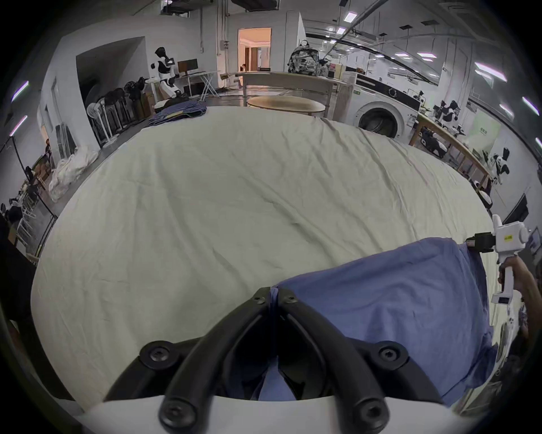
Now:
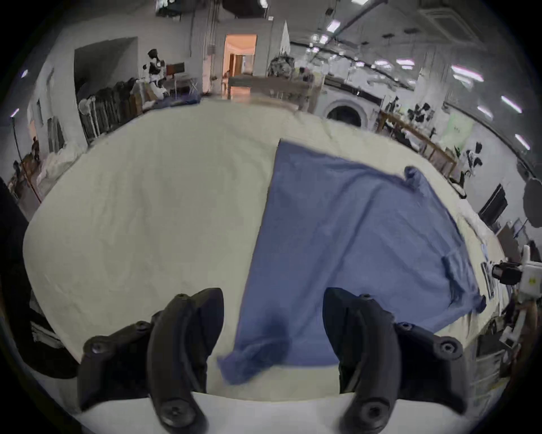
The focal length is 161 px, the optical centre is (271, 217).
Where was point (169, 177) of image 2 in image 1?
[152, 306]
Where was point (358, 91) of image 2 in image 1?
[395, 92]
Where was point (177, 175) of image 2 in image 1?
[163, 307]
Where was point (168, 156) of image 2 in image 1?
[146, 248]
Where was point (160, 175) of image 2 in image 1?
[140, 296]
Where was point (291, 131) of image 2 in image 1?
[335, 170]
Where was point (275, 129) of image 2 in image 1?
[312, 168]
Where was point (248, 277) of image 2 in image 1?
out of view
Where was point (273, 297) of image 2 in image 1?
out of view
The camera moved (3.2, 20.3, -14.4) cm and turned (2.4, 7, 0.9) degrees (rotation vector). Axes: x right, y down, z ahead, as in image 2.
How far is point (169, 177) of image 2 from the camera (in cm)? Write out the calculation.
In image 1: (152, 306)
Lens distortion: too large to triangulate
Depth by eye ≈ 26.9 cm
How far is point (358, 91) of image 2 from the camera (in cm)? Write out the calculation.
In image 1: (395, 92)
Lens distortion: too large to triangulate
Depth by eye ≈ 96.6 cm
